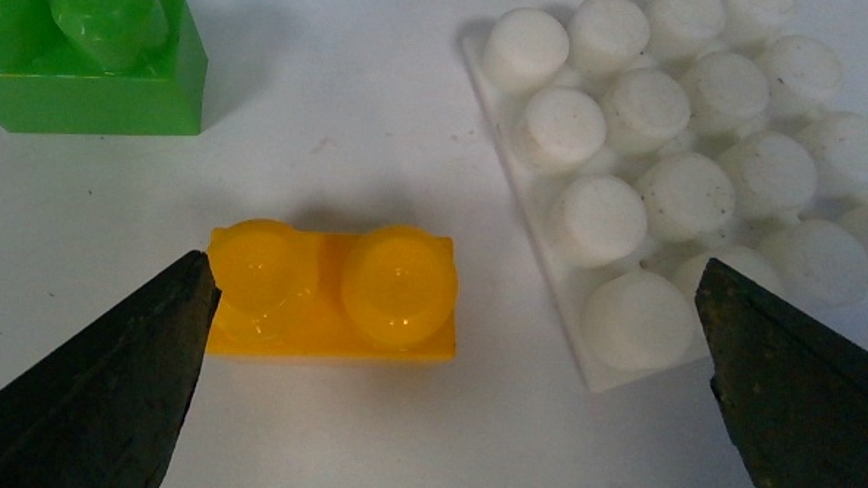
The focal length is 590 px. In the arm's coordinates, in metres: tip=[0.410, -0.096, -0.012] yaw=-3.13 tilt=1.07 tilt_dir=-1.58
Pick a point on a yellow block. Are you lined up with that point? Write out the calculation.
Yellow block: pixel (330, 291)
Where the gripper would land if lowered straight down: (433, 322)
Error right in the picture ~ -0.023 m
Error up in the picture ~ 0.009 m
Picture right, in the arm's axes = (cos(yaw), sin(yaw)) = (cos(-3.13), sin(-3.13)) = (-1.000, -0.012)
Picture up, in the arm's axes = (-sin(yaw), cos(yaw)) = (0.012, -1.000)
Move = error right * picture right + error up * picture up = -0.023 * (-1.000, -0.012) + 0.009 * (0.012, -1.000) = (0.023, -0.009) m
Goal = tip + move = (0.410, -0.096) + (0.023, -0.009) = (0.433, -0.105) m
Length of the move = sqrt(0.023**2 + (-0.009)**2) = 0.025 m
Lined up (within 0.02 m)? 0.025 >= 0.02, so no
